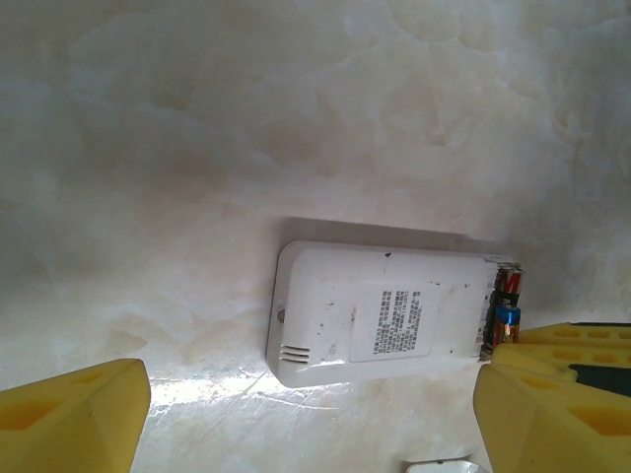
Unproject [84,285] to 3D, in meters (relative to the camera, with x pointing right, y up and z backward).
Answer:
(-0.070, -0.014, -0.119)

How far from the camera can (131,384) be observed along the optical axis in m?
0.09

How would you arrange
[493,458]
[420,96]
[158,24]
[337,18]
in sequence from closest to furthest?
[493,458] → [158,24] → [337,18] → [420,96]

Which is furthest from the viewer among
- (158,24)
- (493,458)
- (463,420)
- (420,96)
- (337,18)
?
(463,420)

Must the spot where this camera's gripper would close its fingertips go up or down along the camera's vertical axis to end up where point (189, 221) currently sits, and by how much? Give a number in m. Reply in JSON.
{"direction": "up", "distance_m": 0.040}

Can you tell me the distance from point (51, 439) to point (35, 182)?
78mm

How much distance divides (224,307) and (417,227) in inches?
3.54

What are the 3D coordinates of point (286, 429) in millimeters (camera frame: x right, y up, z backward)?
(-9, -78, -160)

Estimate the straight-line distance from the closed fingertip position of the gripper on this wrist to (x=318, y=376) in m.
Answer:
0.05

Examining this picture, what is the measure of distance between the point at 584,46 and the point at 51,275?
0.26 m

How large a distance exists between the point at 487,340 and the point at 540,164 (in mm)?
97

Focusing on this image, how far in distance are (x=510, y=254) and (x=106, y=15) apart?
0.20 m

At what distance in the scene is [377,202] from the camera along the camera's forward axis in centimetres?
16.0

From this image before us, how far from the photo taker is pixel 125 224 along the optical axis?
0.398 ft

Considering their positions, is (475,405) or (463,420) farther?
(463,420)

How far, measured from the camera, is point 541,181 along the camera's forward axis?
203 millimetres

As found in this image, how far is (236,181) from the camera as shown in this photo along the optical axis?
0.440ft

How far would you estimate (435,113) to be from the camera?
16.6cm

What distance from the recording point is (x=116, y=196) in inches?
4.68

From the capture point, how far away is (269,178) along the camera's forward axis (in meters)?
0.14

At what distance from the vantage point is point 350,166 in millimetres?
152

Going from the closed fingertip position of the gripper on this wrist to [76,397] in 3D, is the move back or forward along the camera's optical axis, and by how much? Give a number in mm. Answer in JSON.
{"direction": "back", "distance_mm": 23}

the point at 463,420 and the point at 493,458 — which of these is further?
the point at 463,420

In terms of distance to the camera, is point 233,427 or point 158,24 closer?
point 158,24

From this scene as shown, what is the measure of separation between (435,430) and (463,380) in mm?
29

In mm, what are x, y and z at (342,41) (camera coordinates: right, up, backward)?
(12, 73, -142)

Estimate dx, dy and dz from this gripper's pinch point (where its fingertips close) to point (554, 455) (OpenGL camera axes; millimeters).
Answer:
(41, -3, 28)
